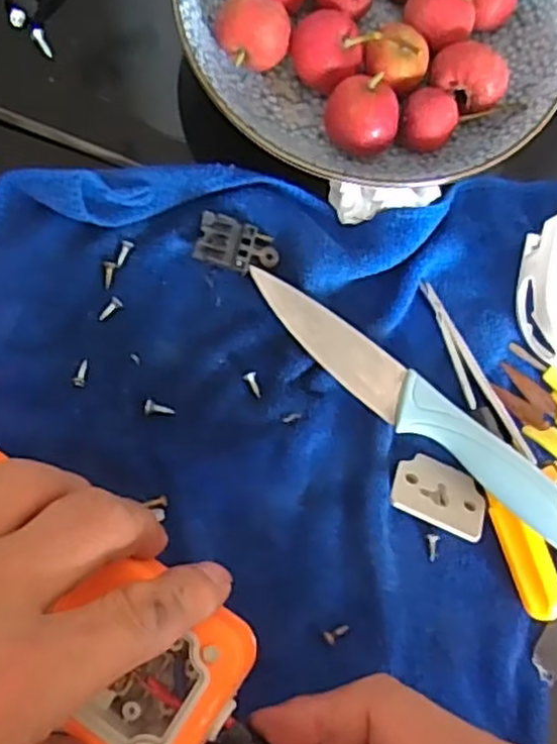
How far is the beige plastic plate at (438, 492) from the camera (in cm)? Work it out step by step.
Opposite edges: (394, 475), (485, 517)
Actual span ≈ 4.2 cm
Apparent span = √((485 - 394)² + (517 - 475)²) = 100 px
Focal length ≈ 710 px
Distance from the camera = focal length × actual span / apparent span = 710 × 4.2 / 100 = 29.8 cm
